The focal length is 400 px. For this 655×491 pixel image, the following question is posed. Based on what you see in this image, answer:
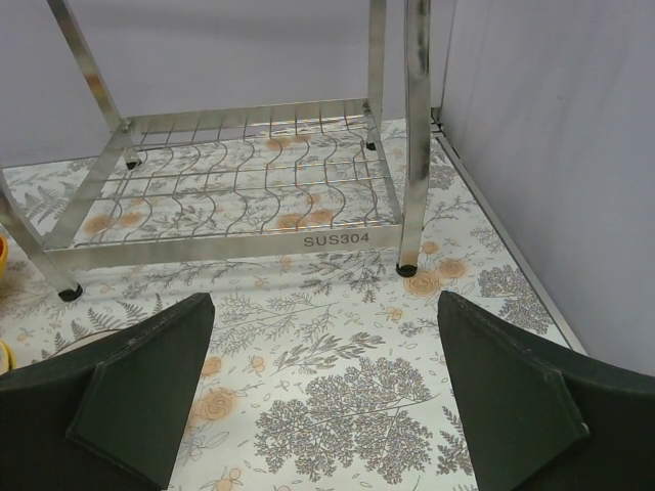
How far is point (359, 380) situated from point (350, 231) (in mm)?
139

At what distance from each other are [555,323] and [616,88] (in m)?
0.222

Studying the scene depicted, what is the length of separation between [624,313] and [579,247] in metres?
0.077

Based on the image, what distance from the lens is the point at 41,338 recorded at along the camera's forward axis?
412mm

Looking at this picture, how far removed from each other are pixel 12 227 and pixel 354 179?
1.303 ft

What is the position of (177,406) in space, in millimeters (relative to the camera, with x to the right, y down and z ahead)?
(-44, 45, 116)

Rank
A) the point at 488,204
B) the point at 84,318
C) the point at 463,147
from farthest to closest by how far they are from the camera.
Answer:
the point at 463,147 → the point at 488,204 → the point at 84,318

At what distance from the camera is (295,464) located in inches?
12.43

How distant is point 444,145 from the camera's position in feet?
2.150

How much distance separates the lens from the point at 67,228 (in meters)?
0.434

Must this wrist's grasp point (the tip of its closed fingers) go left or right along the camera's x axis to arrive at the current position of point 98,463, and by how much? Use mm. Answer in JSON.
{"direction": "left", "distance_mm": 43}

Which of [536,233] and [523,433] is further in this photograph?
[536,233]

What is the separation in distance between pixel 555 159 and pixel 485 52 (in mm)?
206

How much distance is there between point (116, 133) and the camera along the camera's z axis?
1.854 feet

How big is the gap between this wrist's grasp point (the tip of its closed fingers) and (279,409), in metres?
0.235

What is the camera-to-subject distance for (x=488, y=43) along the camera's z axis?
1.721 feet

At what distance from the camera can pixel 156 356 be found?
0.331ft

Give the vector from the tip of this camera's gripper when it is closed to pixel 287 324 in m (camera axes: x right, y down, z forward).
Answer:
(-0.040, 0.057, 0.259)

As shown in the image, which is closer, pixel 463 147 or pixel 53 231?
pixel 53 231

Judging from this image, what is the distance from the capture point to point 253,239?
1.291 feet

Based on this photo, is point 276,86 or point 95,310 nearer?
point 95,310

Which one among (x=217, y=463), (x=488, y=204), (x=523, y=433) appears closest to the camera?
(x=523, y=433)

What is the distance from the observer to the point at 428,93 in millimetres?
324

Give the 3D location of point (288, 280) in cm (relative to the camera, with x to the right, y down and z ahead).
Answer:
(-4.4, 3.4, 45.0)

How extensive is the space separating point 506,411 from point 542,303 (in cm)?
38.4

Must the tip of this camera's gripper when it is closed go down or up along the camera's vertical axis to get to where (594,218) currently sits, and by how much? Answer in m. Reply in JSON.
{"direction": "up", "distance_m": 0.049}

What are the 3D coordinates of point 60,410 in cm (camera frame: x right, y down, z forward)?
(-4.4, 2.7, 6.6)
